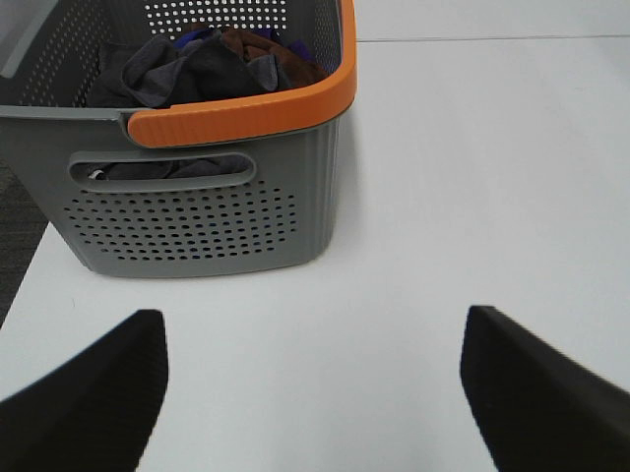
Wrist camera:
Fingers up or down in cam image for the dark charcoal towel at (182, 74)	up
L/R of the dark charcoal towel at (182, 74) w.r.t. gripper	left
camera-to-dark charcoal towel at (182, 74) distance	39.9 cm
